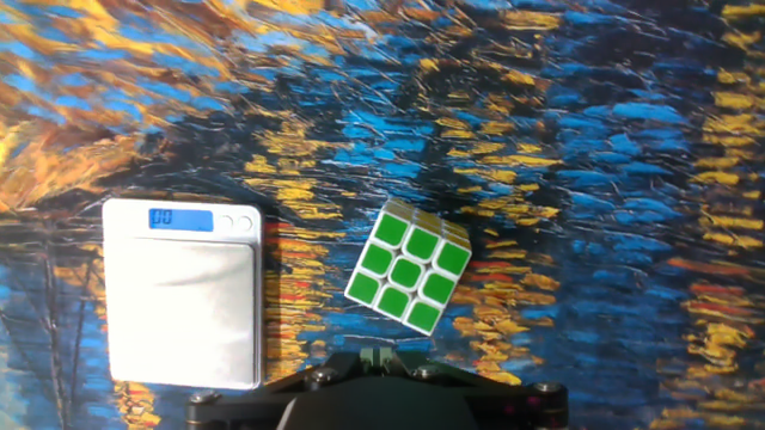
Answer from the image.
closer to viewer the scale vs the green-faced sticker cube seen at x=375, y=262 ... the green-faced sticker cube
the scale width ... 104 millimeters
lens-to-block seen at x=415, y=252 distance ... 296 millimeters
